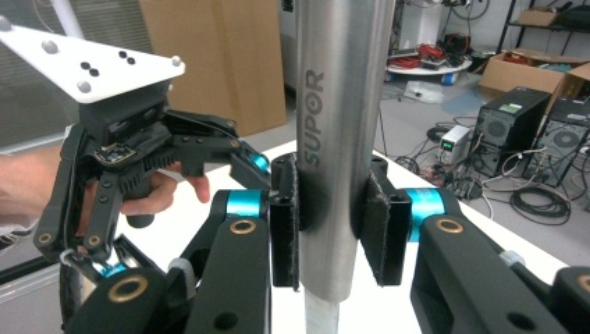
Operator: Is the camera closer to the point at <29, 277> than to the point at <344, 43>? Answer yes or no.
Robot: No
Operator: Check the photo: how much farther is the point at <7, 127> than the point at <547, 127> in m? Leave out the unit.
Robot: 0.44
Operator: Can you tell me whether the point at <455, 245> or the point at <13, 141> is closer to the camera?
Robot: point at <455, 245>
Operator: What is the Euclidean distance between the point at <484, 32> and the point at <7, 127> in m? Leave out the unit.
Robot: 3.84
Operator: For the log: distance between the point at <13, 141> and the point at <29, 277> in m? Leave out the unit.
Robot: 1.18
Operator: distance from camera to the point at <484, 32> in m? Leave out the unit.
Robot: 2.87
